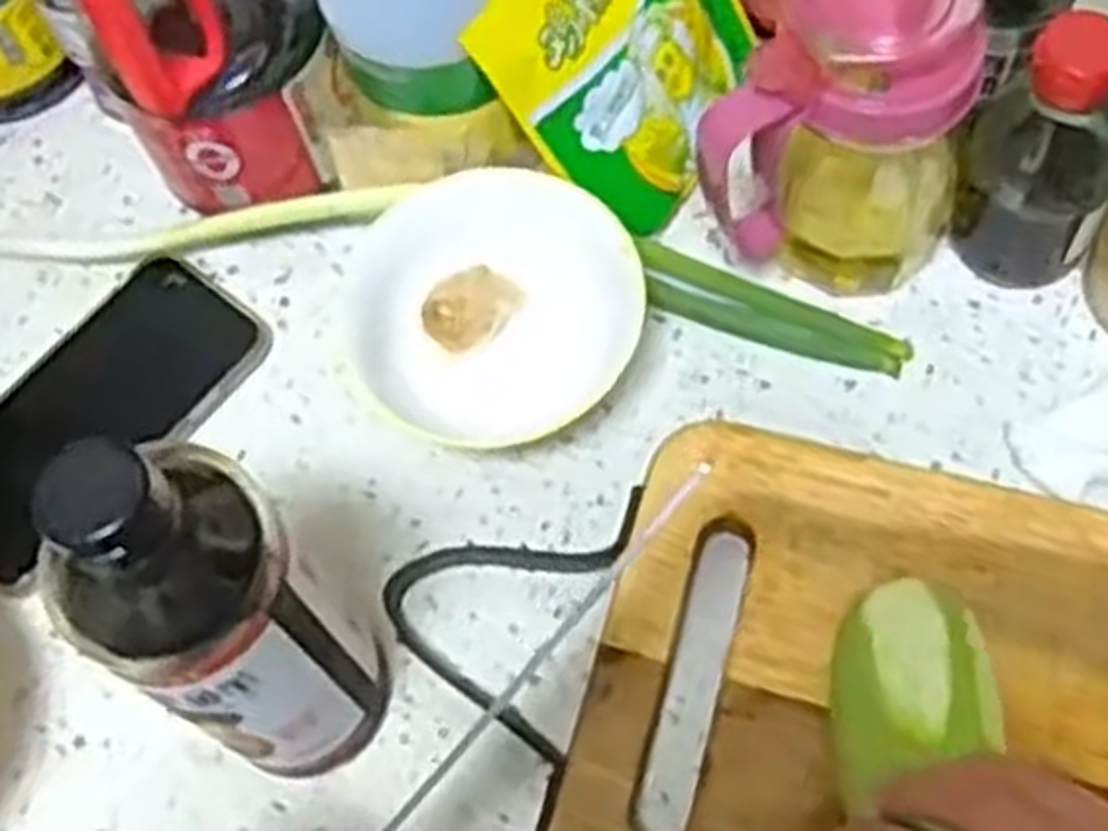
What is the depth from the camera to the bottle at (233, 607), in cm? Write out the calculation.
Edges: (39, 477), (388, 707)
True size parallel to the image plane ≈ 12.9 cm
Size in pixels = √((388 - 39)² + (707 - 477)²) = 418 px
Focal length ≈ 1390 px
Distance = focal length × true size / size in pixels = 1390 × 12.9 / 418 = 42.9 cm
